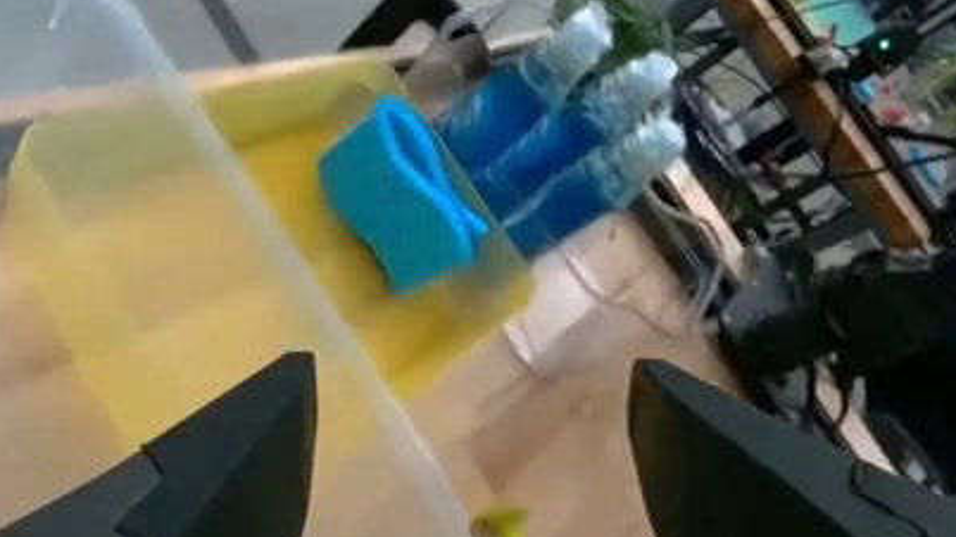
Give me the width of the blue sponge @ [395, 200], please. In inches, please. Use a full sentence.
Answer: The width of the blue sponge @ [395, 200] is 2.8in.
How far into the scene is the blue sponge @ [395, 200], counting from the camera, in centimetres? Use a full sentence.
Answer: The range from the camera to the blue sponge @ [395, 200] is 47.7cm.
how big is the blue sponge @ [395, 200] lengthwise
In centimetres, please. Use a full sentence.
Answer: The estimated length of the blue sponge @ [395, 200] is 10.4cm.
